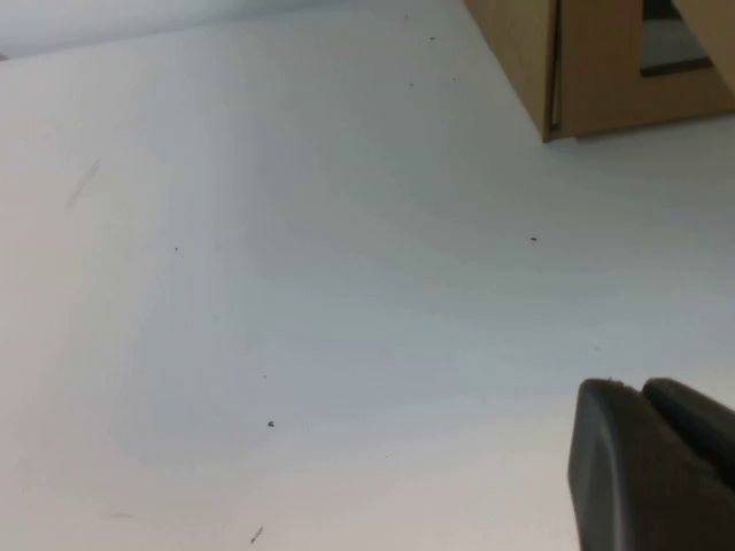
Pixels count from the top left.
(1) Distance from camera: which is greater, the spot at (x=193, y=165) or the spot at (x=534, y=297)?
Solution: The spot at (x=193, y=165).
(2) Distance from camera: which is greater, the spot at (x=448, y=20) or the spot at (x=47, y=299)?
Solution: The spot at (x=448, y=20).
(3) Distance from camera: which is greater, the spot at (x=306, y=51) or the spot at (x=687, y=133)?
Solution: The spot at (x=306, y=51).
